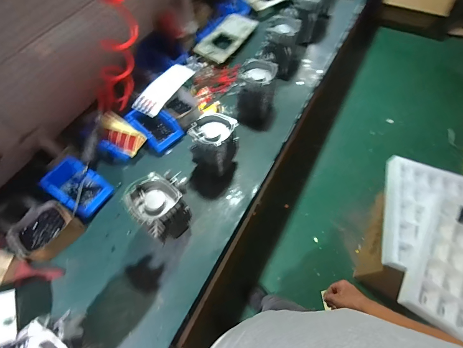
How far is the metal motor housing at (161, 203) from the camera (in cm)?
72.8
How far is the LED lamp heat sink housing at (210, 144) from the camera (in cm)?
82.9
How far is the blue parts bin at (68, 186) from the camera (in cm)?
80.9
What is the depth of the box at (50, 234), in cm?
73.8
